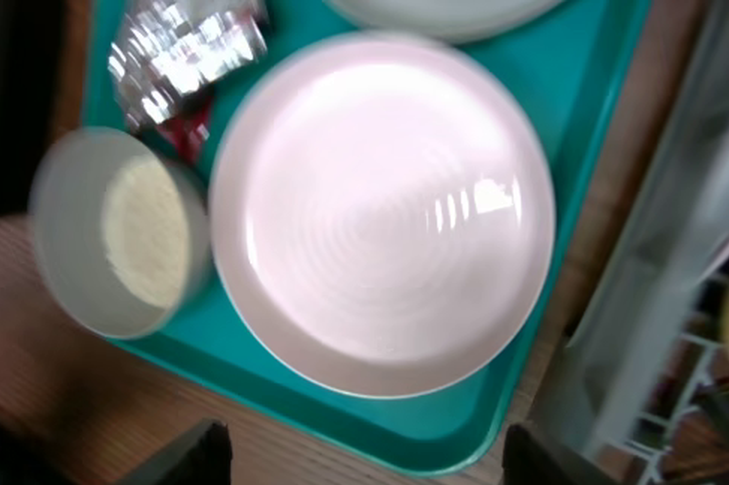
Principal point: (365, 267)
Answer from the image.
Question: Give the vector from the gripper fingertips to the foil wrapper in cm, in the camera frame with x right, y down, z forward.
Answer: [-9.5, -15.8, 16.6]

